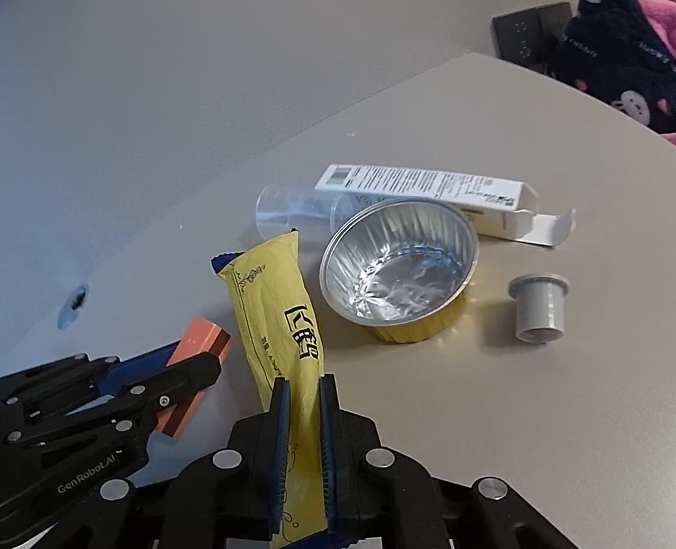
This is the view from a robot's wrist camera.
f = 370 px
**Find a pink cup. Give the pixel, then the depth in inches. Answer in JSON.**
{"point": null, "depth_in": null}

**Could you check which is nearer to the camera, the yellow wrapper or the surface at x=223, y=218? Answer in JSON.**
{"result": "yellow wrapper"}

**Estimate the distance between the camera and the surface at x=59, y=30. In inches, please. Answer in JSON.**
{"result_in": 7.9}

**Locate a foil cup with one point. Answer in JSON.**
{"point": [400, 271]}

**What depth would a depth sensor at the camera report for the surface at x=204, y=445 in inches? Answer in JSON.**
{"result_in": 7.4}

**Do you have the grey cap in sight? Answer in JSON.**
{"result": true}

